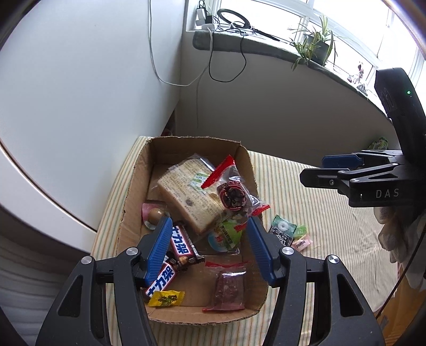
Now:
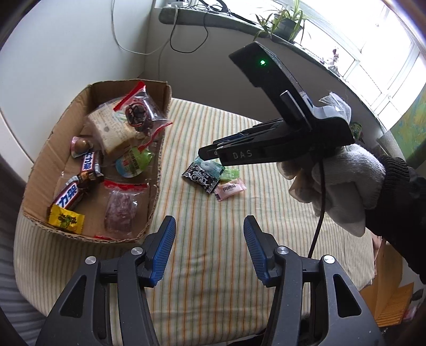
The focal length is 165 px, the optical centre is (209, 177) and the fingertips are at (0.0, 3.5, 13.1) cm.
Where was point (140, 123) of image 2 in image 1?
[238, 207]
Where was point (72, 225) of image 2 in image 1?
[173, 302]
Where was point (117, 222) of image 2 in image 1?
[228, 299]
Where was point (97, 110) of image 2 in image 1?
[169, 175]
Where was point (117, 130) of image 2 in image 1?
[205, 206]
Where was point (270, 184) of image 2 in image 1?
[327, 231]
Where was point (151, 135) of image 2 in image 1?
[247, 216]
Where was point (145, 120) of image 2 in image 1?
[245, 205]
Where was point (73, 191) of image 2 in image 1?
[169, 272]
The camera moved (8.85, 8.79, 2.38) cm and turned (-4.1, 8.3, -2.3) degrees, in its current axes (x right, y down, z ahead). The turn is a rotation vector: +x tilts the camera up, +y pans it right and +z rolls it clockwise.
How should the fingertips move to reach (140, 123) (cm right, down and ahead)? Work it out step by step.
Same point in image 1: (238, 207)
Lens distortion: too large to triangulate
Depth by eye ~ 17.7 cm
Right of the camera ~ -8.3 cm
Down from the camera ~ -6.4 cm
From the fingertips = (right, down, depth) - fingertips = (-8.3, -6.4, 17.7) - (0.0, 3.5, 13.1) = (-8.3, -9.9, 4.6) cm
Is that point where the fingertips would close? no
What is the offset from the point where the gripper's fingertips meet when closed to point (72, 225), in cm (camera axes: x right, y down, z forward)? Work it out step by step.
Same point in image 1: (173, 302)
Lens distortion: too large to triangulate
Depth by eye ~ 13.8 cm
Right of the camera ~ -16.3 cm
Down from the camera ~ 5.8 cm
From the fingertips = (right, down, depth) - fingertips = (-16.3, 5.8, 13.8) - (0.0, 3.5, 13.1) = (-16.3, 2.3, 0.7) cm
Is that point where the fingertips would close? no
